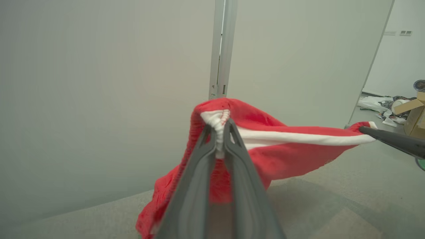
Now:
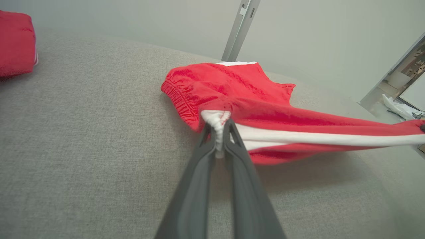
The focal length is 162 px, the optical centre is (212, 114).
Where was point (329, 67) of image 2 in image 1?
[309, 107]
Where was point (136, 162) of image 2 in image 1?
out of view
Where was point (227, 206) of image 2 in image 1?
out of view
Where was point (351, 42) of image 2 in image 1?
[320, 81]
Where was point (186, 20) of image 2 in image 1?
[152, 121]
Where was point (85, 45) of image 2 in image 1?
out of view
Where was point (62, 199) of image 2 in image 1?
out of view
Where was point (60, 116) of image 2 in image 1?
out of view
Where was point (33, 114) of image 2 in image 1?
out of view
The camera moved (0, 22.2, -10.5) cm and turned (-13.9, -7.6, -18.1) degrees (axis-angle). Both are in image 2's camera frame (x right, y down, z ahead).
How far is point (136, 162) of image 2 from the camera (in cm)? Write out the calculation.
Same point in image 1: out of view, so can't triangulate
Depth ≈ 16.4 cm
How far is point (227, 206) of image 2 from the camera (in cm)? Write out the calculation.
Same point in image 1: out of view, so can't triangulate
Depth ≈ 16.2 cm
